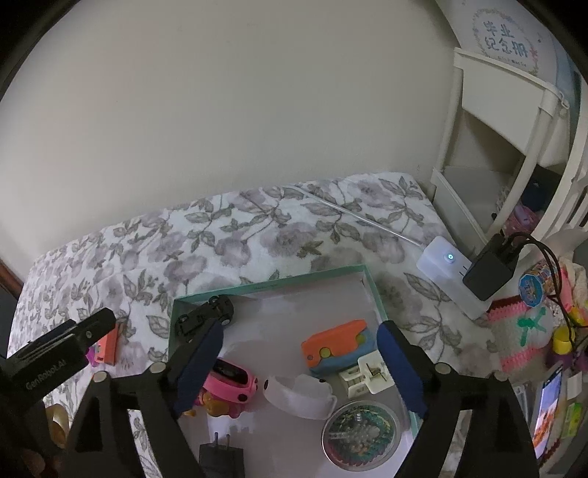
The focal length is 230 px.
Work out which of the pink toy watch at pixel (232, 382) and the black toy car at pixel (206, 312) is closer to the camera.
pink toy watch
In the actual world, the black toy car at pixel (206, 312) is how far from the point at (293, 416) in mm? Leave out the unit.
141
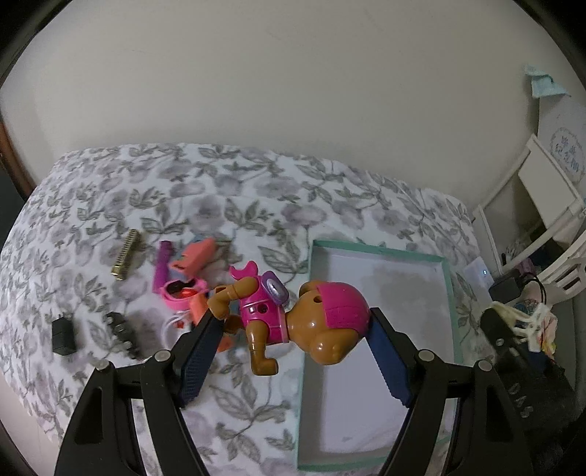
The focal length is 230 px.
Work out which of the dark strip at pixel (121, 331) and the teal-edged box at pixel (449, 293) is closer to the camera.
dark strip
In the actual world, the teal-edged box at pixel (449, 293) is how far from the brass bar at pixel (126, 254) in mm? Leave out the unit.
487
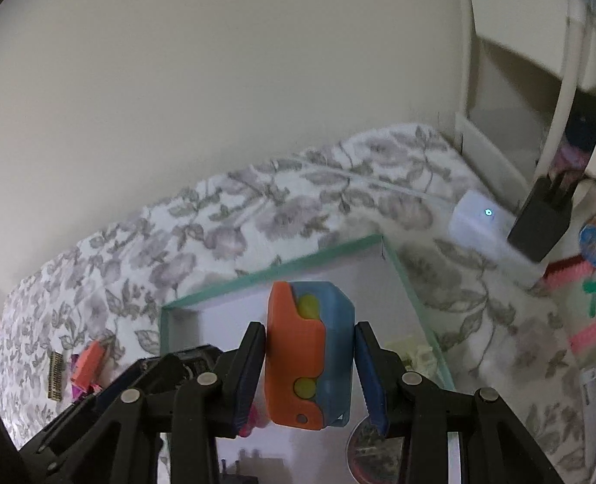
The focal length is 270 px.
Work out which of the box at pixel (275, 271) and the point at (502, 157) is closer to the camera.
box at pixel (275, 271)
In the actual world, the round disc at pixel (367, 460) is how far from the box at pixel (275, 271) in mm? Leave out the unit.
172
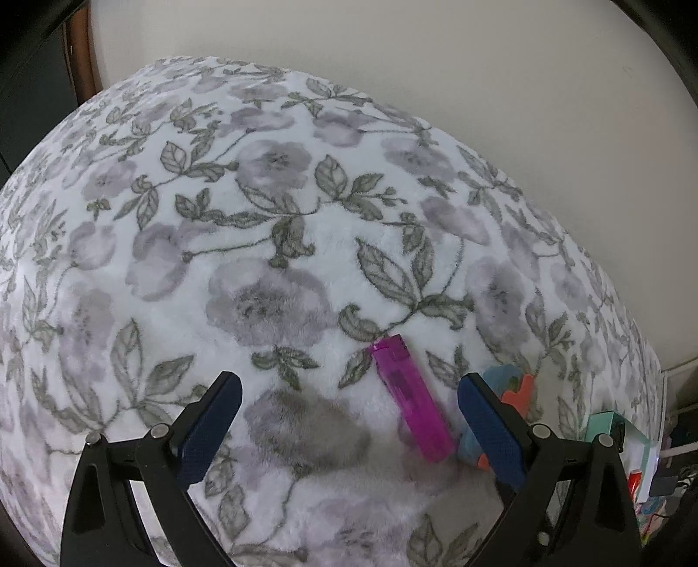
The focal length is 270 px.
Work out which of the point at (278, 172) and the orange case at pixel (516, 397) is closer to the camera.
orange case at pixel (516, 397)
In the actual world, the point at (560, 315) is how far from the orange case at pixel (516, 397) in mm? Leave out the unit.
119
